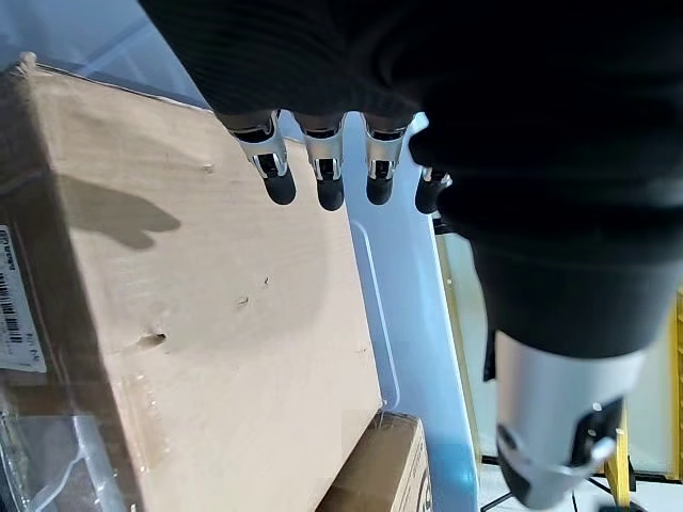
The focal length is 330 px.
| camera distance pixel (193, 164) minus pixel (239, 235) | -0.03 m. |
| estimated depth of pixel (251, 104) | 0.09 m. |
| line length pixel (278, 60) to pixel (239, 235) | 0.13 m. |
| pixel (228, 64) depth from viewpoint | 0.07 m. |
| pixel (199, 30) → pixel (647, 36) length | 0.07 m. |
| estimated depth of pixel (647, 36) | 0.04 m. |
